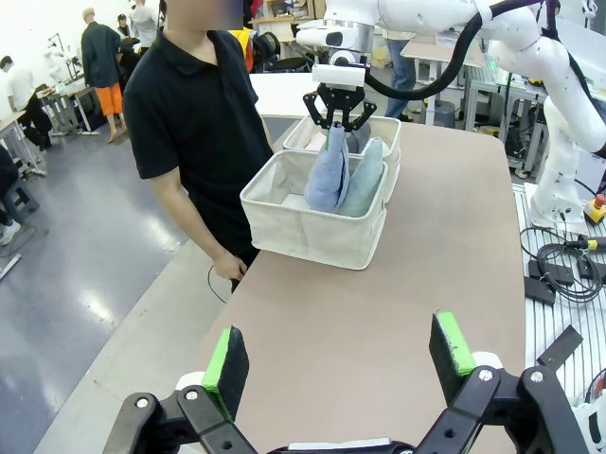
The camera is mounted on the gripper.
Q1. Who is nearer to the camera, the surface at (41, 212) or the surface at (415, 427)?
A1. surface at (415, 427)

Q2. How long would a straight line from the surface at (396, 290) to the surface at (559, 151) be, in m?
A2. 0.71

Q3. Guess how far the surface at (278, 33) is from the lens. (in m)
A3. 3.71

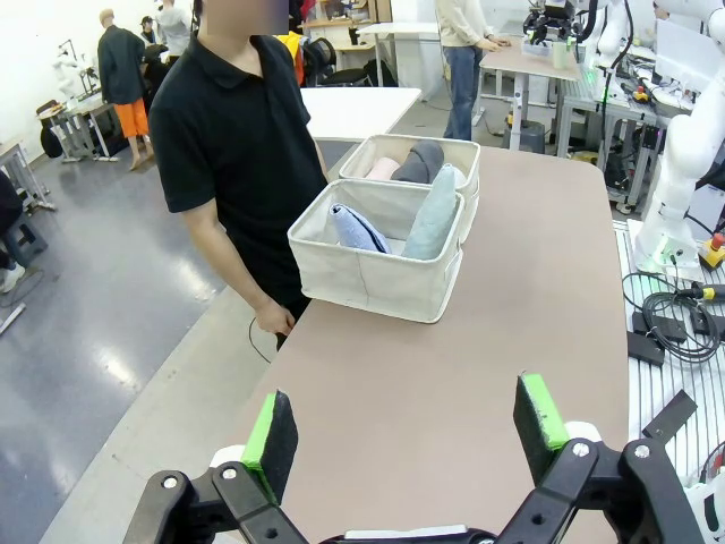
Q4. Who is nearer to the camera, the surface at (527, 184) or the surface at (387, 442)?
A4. surface at (387, 442)

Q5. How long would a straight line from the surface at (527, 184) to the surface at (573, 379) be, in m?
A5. 0.60

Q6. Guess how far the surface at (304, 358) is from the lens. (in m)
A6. 0.69

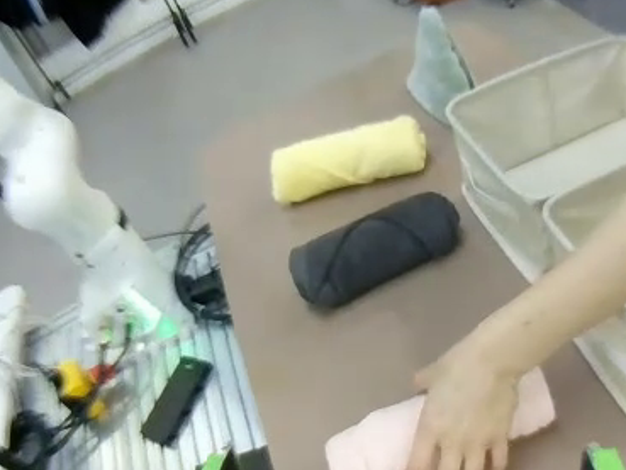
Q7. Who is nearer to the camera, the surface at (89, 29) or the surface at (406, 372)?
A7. surface at (406, 372)

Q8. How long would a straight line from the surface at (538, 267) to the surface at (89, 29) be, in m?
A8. 3.90

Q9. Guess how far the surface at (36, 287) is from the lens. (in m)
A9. 2.72

